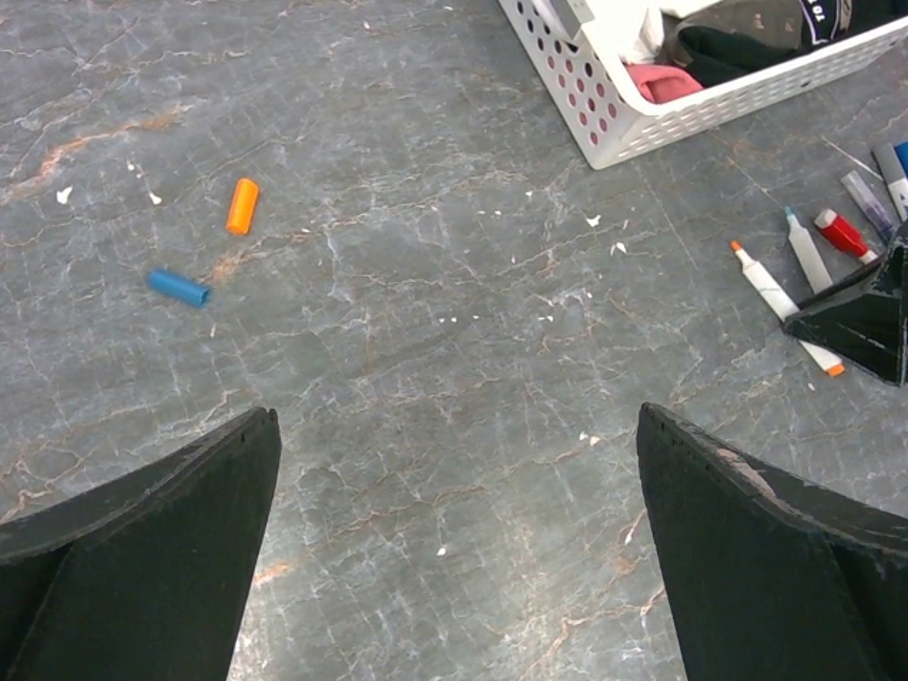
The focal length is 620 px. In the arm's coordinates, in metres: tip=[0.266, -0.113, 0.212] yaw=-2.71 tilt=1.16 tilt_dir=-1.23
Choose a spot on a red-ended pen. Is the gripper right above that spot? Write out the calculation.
Red-ended pen: at (834, 227)
Spot straight below the gripper: (389, 475)
Error right in the picture ≈ 0.307 m
Error up in the picture ≈ 0.169 m
Picture right, in the arm's axes = (cos(yaw), sin(yaw)) = (cos(-2.71), sin(-2.71)) = (-0.908, -0.418)
Picture up, in the arm's axes = (-sin(yaw), cos(yaw)) = (0.418, -0.908)
Move = error right * picture right + error up * picture up = 0.307 * (-0.908, -0.418) + 0.169 * (0.418, -0.908) = (-0.208, -0.282) m
Goal = tip + move = (0.266, -0.113) + (-0.208, -0.282) = (0.058, -0.395) m
Distance to move = sqrt((-0.208)^2 + (-0.282)^2) = 0.350 m
Lined up (within 0.02 m)? 0.350 >= 0.02, so no
